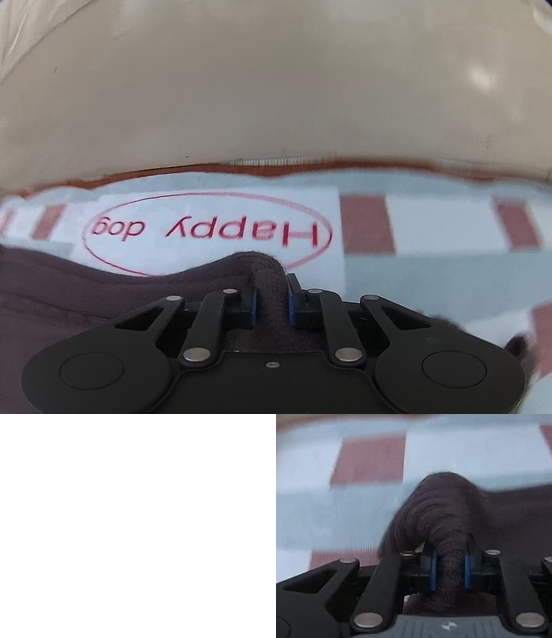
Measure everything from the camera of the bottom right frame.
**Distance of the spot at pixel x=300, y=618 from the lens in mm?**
~67 millimeters

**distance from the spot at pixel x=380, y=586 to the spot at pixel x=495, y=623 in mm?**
~38 millimeters

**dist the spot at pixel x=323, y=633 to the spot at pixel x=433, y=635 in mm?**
~27 millimeters

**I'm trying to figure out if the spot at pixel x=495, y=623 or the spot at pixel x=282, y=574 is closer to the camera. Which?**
the spot at pixel x=495, y=623

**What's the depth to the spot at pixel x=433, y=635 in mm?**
~62 millimeters

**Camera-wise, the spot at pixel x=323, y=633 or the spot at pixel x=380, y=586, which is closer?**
the spot at pixel x=323, y=633

